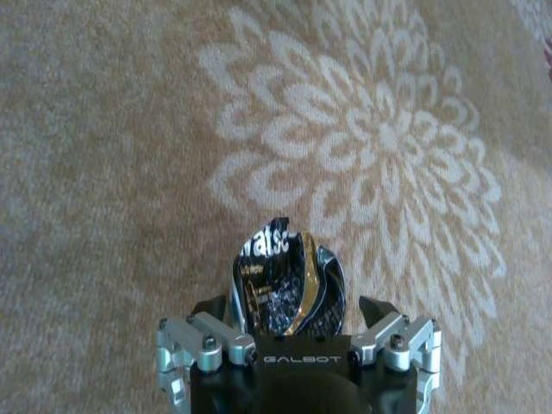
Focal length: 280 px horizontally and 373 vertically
Let me know the depth of the carpet @ column 103, row 172. [centimeters] Roughly is fine. Format: JSON Answer: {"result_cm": 20}
Give the 3D distance separating the surface at column 391, row 225 and the carpet @ column 103, row 172. [centimeters] Roughly is fine. Format: JSON Answer: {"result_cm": 28}
What is the true 3D distance from the surface at column 154, row 286 to the surface at column 537, row 372, in centimeters? Roughly is fine. Format: JSON Answer: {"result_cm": 47}
Does the camera see the surface at column 232, row 169 from a shorter distance than the surface at column 322, row 163? Format: JSON Answer: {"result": true}
I need to know which of the surface at column 448, row 85 and the surface at column 271, row 177 is farther from the camera. Format: JSON Answer: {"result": "surface at column 448, row 85"}
Looking at this photo, what's the depth of the surface at column 391, row 225, in centimeters? Roughly is fine. Format: JSON Answer: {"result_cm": 31}
Under 15cm from the camera, the surface at column 537, row 372? Format: JSON Answer: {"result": false}
